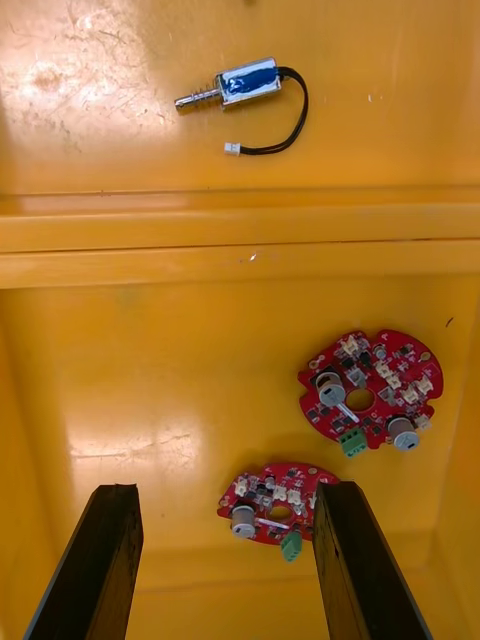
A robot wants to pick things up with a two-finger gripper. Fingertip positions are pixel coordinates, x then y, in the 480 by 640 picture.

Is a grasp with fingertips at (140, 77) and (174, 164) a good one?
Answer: No

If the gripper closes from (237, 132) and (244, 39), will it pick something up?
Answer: Yes

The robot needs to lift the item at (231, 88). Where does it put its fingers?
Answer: [[234, 44], [247, 128]]

